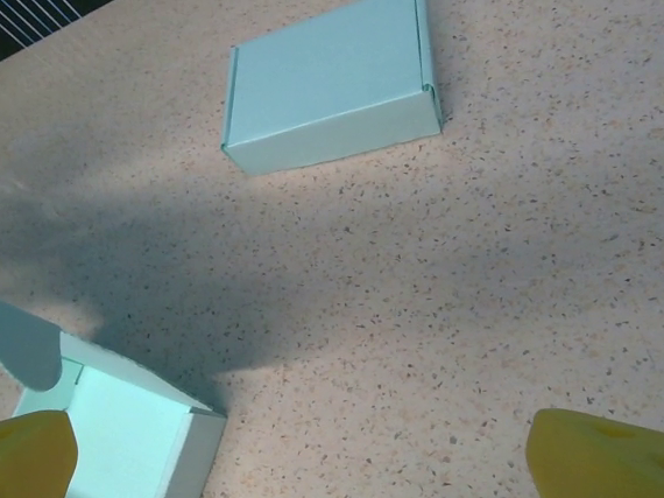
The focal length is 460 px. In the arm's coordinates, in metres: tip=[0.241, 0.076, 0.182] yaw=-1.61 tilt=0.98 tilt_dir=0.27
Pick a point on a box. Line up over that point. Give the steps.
Box: pixel (339, 84)
Spot straight below the gripper: (440, 461)
Error right in the image ~ -0.025 m
Error up in the image ~ 0.231 m
Image right, in the arm's axes = (cos(yaw), sin(yaw)) = (cos(-1.61), sin(-1.61)) = (-0.039, -0.999)
Image up, in the arm's axes = (-sin(yaw), cos(yaw)) = (0.999, -0.039)
Move = error right * image right + error up * image up = -0.025 * (-0.039, -0.999) + 0.231 * (0.999, -0.039) = (0.232, 0.016) m
Target = tip + move = (0.241, 0.076) + (0.232, 0.016) = (0.473, 0.092) m
Distance to move = sqrt(0.232**2 + 0.016**2) = 0.233 m
Lined up before the move (within 0.02 m)? 0.233 >= 0.02, so no
